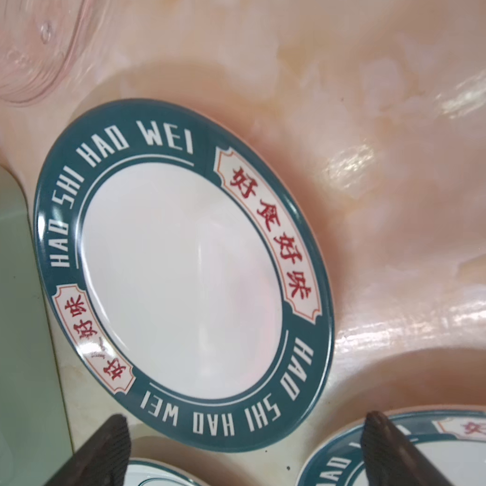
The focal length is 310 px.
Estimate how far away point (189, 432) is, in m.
0.193
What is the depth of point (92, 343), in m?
0.211
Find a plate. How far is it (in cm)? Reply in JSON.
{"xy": [182, 265], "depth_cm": 17.3}
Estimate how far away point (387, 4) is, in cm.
10.2
